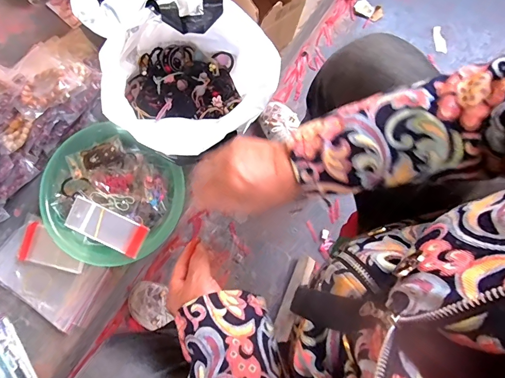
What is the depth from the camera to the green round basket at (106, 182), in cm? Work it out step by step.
Edge pixels: (48, 161), (170, 236)
Real span parallel to the image plane ≈ 24.8 cm
Span in the image = √((170 − 48)² + (236 − 161)²) = 143 px
Focal length ≈ 360 px
Depth = focal length × real span / span in the image = 360 × 24.8 / 143 = 62.4 cm
